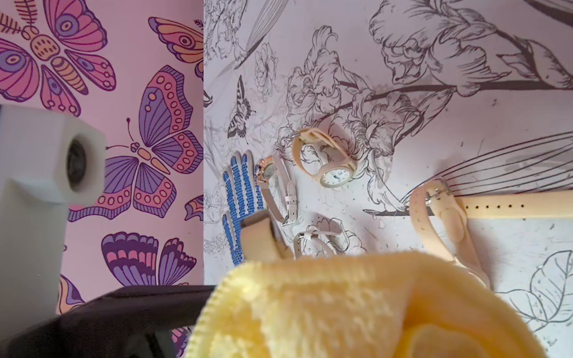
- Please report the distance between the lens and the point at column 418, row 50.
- 22.6 cm.
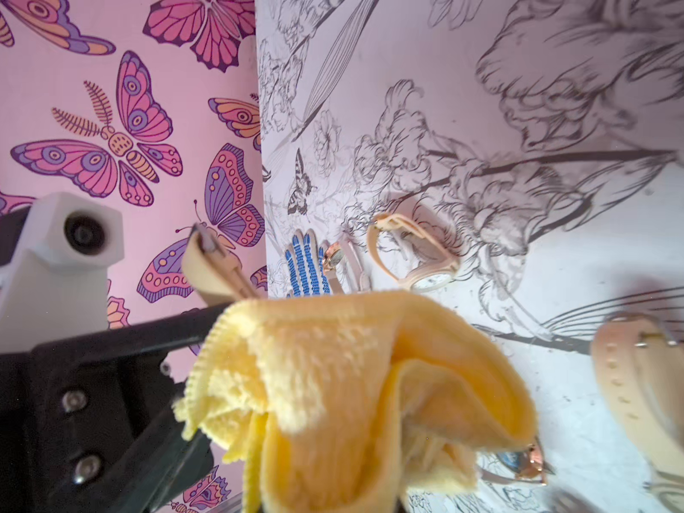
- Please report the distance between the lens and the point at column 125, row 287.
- 47.3 cm.
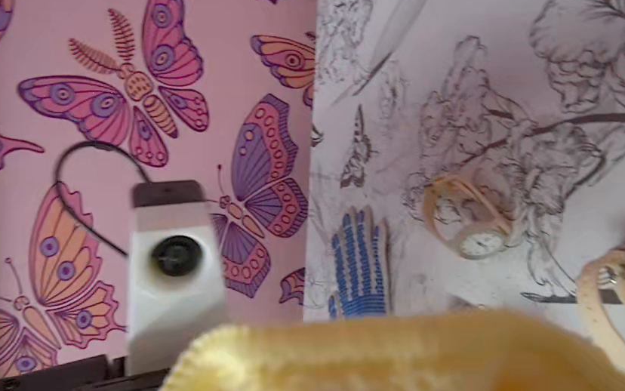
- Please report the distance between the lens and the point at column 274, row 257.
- 74.6 cm.
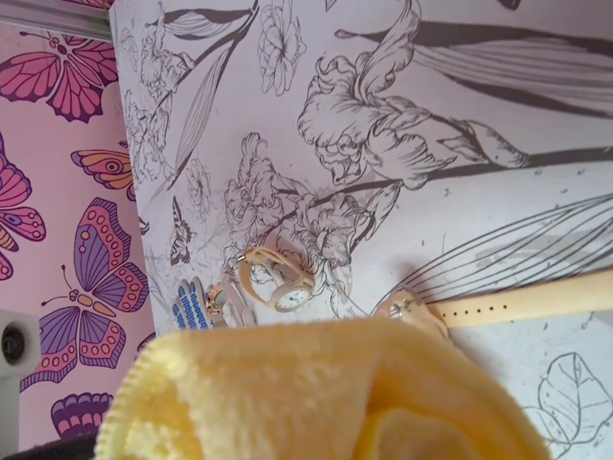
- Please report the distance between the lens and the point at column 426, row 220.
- 22.8 cm.
